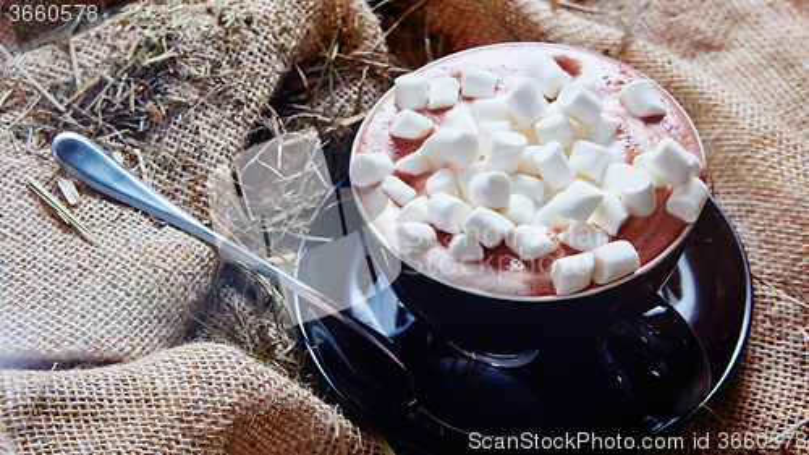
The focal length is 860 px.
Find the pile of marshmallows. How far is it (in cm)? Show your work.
Location: (526, 174)
Opposite edges: (358, 154), (707, 193)
Apparent span = sqrt((707 - 358)^2 + (193 - 154)^2) = 351 px
Real span: about 9.5 cm
Distance = focal length * real span / apparent span = 860 * 9.5 / 351 = 23.3 cm
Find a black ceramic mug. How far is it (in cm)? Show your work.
Location: (557, 319)
Opposite edges: (369, 242), (706, 361)
Apparent span = sqrt((706 - 369)^2 + (361 - 242)^2) = 357 px
Real span: about 9.9 cm
Distance = focal length * real span / apparent span = 860 * 9.9 / 357 = 23.8 cm
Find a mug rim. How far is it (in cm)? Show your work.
Location: (525, 297)
Opposite edges: (350, 164), (703, 209)
Apparent span = sqrt((703 - 350)^2 + (209 - 164)^2) = 356 px
Real span: about 9.5 cm
Distance = focal length * real span / apparent span = 860 * 9.5 / 356 = 22.9 cm
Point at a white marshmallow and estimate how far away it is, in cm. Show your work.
Location: (529, 242)
Opposite edges: (505, 238), (555, 248)
Apparent span = sqrt((555 - 505)^2 + (248 - 238)^2) = 51 px
Real span: about 1.3 cm
Distance = focal length * real span / apparent span = 860 * 1.3 / 51 = 21.9 cm
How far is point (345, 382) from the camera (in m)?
0.27
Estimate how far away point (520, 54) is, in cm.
27.0
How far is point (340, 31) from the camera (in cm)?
35.5
